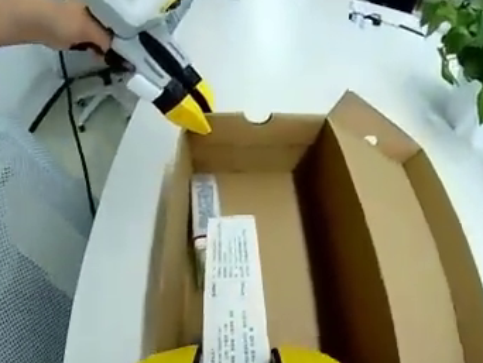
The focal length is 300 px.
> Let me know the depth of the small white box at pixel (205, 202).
299 millimetres
